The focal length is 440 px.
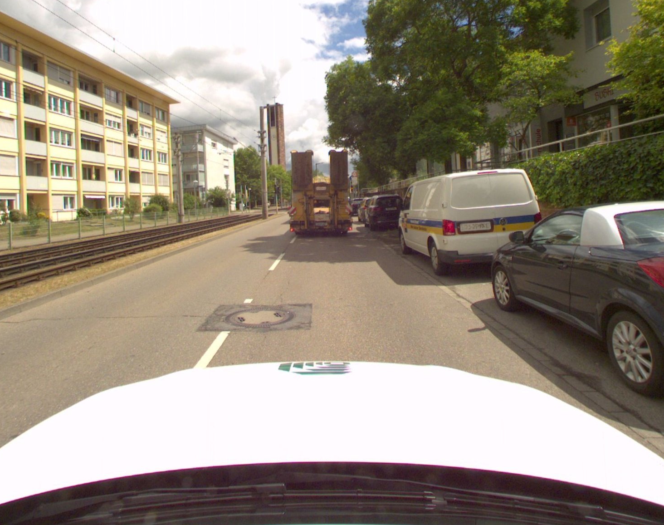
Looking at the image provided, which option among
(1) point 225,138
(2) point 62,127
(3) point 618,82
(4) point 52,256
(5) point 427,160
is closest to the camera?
(3) point 618,82

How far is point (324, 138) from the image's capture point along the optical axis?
19047 mm

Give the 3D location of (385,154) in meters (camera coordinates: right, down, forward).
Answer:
(1.63, -3.39, 13.67)

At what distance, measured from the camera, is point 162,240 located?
21.6 meters

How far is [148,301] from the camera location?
22.6 feet

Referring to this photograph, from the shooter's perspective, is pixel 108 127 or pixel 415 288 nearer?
pixel 415 288

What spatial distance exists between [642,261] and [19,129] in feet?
121

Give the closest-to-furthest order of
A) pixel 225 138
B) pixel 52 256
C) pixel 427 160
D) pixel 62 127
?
pixel 427 160 → pixel 52 256 → pixel 62 127 → pixel 225 138

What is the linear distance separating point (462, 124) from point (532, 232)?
24.5 ft

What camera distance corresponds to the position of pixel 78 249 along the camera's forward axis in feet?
56.2

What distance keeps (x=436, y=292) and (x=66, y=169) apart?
3731 centimetres

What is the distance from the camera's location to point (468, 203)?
798 cm

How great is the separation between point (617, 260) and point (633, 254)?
14 cm

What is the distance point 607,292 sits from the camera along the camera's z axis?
12.4ft

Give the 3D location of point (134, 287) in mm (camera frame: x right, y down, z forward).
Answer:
(-3621, 431, 7939)

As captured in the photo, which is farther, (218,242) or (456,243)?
(218,242)

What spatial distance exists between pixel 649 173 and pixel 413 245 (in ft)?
17.6

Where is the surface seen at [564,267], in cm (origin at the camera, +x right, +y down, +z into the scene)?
(220, 3, 439)

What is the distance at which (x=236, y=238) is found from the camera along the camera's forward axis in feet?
60.5

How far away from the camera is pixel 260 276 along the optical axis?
29.6 feet

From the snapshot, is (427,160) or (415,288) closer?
(415,288)

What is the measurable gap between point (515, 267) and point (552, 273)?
924 mm

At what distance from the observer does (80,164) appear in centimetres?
3589
